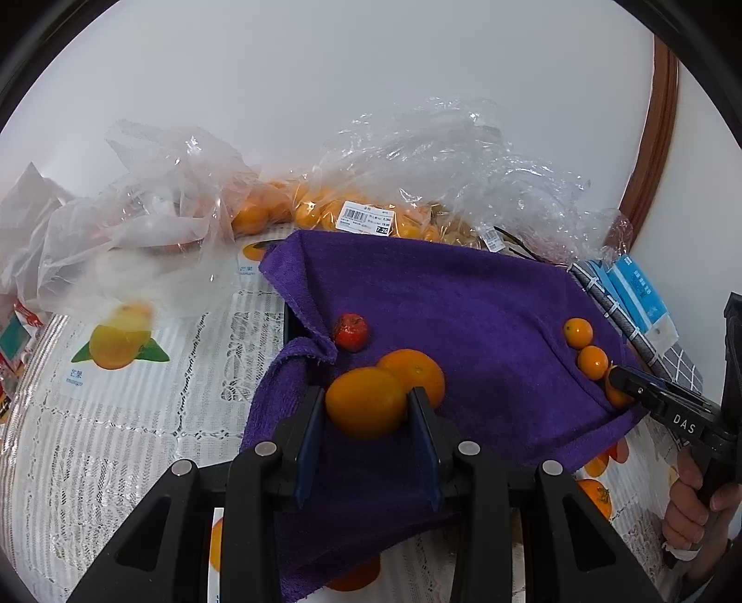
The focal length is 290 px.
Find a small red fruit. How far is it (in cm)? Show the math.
Location: (352, 332)
Edges: (347, 350), (356, 314)
Size in the image = √((356 − 347)² + (350 − 314)²) = 37 px
True size ≈ 2.3 cm
Depth = focal length × true size / size in the image = 290 × 2.3 / 37 = 18.0 cm
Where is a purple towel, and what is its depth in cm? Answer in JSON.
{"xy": [463, 301], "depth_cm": 25.3}
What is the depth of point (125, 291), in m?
0.178
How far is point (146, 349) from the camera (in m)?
0.152
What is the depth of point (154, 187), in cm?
13.7
